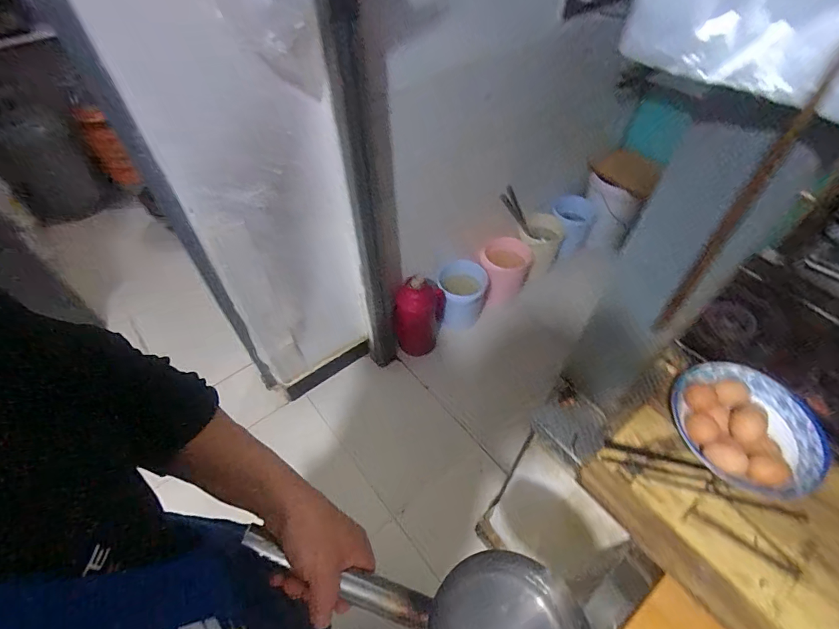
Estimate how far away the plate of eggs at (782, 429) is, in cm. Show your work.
Endpoints: (674, 381), (823, 480)
Real span ≈ 27.3 cm
Span in the image = √((823 - 674)² + (480 - 381)²) = 179 px
Focal length ≈ 410 px
Distance from the camera = focal length × real span / span in the image = 410 × 27.3 / 179 = 62.5 cm
